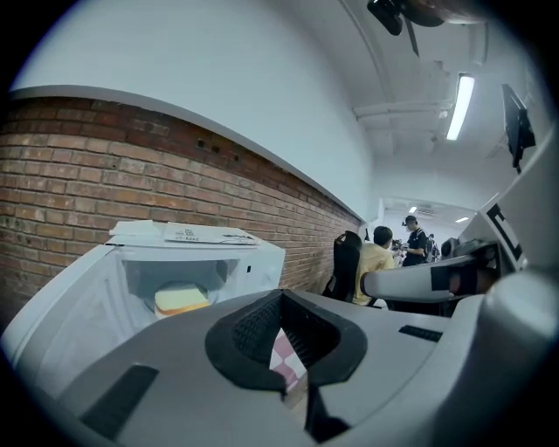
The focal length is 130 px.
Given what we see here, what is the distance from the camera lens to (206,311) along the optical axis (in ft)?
0.222

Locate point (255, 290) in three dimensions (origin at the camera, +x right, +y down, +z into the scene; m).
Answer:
(-0.077, 0.201, 0.376)

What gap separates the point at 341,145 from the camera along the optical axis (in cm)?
117.2

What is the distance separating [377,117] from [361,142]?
1.497 feet

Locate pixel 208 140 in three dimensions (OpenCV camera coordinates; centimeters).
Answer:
(-34.0, -39.5, 51.6)

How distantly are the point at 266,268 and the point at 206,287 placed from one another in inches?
10.00

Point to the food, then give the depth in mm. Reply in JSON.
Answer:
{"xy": [180, 299], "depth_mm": 281}

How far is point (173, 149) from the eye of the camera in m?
0.424

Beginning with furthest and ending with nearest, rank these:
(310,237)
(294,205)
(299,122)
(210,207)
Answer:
(310,237)
(294,205)
(299,122)
(210,207)

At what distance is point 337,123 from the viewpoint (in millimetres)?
1065

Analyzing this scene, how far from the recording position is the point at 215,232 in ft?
1.240

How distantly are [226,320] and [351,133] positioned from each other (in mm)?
2000

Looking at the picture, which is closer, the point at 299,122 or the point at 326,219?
the point at 299,122

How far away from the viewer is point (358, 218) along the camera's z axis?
240.2 cm

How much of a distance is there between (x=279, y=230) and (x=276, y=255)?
567 millimetres

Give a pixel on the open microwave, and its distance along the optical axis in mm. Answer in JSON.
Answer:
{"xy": [193, 257], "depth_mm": 257}

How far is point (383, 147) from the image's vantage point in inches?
84.10

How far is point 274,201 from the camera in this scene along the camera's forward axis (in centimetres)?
87.7

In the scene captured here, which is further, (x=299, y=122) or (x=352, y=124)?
(x=352, y=124)
